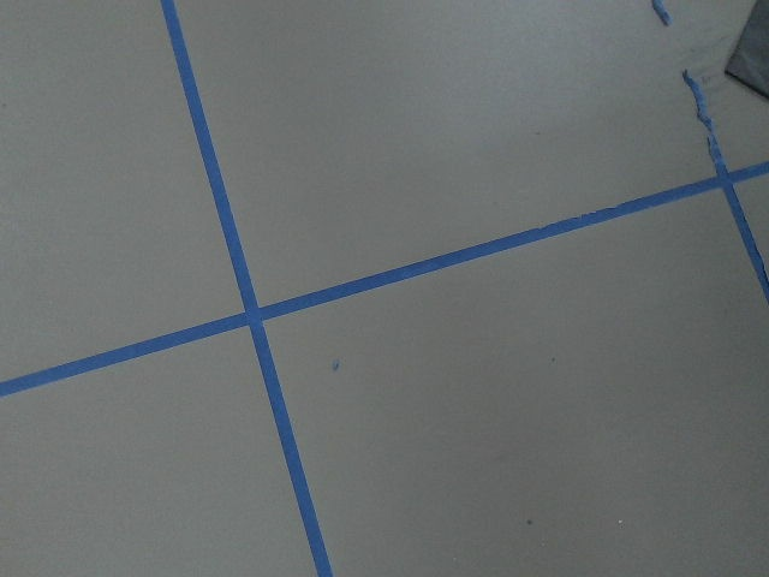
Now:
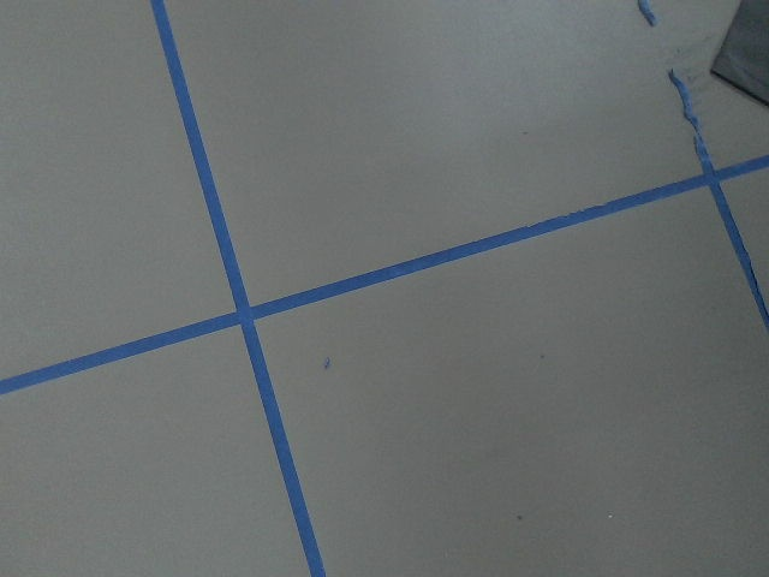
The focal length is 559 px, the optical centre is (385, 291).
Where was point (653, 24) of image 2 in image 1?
[667, 24]
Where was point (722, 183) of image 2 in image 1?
[736, 185]
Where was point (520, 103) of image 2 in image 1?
[532, 103]
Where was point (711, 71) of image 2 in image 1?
[726, 72]
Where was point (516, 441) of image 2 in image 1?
[526, 445]
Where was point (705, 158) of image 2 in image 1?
[719, 159]
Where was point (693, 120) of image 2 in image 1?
[707, 121]
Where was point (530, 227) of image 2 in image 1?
[541, 229]
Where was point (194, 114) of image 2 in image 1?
[203, 113]
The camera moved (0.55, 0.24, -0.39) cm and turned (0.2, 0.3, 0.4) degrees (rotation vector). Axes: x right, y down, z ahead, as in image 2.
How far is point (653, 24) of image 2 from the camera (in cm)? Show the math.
Same point in image 1: (667, 24)
Lens distortion: small
Corrected for the turn = (667, 24) rotated by (-0.2, -0.3, -0.4) degrees = (661, 25)
Disparity in x = 661 − 653 = 8 px, too small to triangulate
Depth ≈ 48.6 cm
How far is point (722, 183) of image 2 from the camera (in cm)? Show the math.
Same point in image 1: (736, 185)
Lens distortion: small
Corrected for the turn = (736, 185) rotated by (-0.2, -0.3, -0.4) degrees = (731, 185)
Disparity in x = 731 − 722 = 9 px, too small to triangulate
Depth ≈ 47.2 cm
